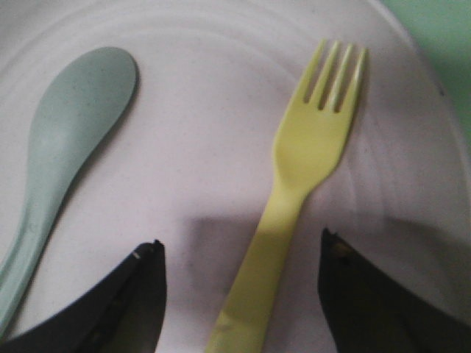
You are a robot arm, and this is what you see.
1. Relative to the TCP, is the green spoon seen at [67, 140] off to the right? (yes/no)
no
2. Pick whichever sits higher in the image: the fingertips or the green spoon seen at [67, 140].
the green spoon seen at [67, 140]
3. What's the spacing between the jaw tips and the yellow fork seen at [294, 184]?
~1.5 inches
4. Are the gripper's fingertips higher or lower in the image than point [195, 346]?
higher
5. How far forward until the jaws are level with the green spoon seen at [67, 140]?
~1.7 inches
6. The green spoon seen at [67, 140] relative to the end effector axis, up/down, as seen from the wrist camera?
1.2 inches up
